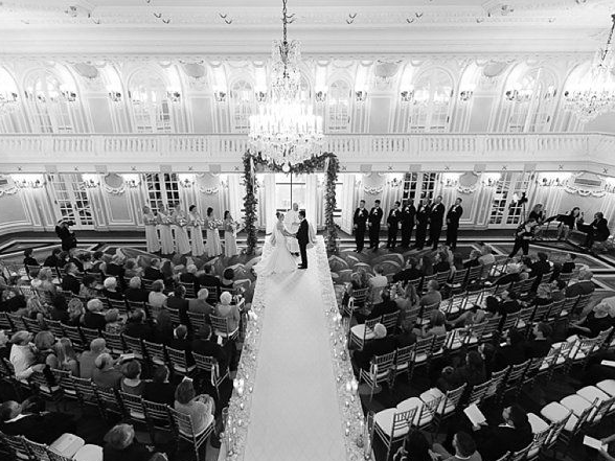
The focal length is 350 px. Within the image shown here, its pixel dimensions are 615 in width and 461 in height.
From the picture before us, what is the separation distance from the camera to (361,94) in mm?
15225

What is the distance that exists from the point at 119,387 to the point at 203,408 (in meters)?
1.57

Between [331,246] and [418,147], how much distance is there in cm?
555

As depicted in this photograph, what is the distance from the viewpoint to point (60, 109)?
14654mm

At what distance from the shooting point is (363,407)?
666cm

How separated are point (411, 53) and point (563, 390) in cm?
1127

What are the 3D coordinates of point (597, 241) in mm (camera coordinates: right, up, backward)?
(11871, -483, -14883)

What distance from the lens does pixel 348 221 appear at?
53.1 feet

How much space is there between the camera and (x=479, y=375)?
5.80 meters

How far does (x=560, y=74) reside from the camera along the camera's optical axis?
1496 centimetres

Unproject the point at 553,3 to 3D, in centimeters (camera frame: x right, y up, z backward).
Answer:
(668, 617, -991)

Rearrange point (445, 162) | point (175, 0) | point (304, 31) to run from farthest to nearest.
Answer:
point (445, 162)
point (304, 31)
point (175, 0)

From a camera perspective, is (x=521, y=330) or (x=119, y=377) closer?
(x=119, y=377)

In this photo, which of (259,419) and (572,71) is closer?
(259,419)

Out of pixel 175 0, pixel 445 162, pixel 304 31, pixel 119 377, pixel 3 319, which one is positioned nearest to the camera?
pixel 119 377

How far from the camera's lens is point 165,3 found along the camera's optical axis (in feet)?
34.5

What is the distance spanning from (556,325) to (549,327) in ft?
6.25

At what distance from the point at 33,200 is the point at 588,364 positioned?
796 inches

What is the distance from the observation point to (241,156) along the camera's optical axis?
47.7 feet

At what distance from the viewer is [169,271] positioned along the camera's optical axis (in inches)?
388

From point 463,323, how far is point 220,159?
430 inches

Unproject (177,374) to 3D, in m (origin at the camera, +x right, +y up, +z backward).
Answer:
(-2.71, -2.99, -7.14)

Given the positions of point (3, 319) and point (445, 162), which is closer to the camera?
point (3, 319)
